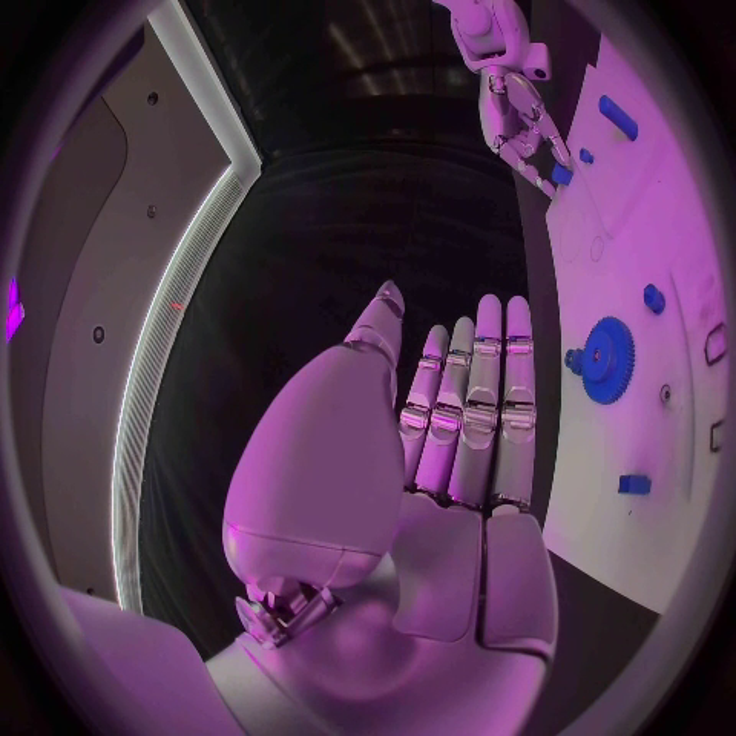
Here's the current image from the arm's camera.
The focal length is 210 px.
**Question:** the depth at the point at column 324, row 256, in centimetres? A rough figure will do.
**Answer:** It's 75 centimetres away.

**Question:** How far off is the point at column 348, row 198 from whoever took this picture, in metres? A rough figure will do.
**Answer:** It's 0.82 metres away.

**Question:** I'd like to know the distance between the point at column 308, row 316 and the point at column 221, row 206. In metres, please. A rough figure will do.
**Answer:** About 1.09 metres apart.

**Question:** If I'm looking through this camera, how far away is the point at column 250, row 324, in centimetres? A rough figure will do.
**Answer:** I'd estimate 76 centimetres.

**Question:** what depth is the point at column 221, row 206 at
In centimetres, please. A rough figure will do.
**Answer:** Somewhere near 100 centimetres.

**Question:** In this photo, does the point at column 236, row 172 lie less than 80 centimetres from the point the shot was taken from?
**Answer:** no

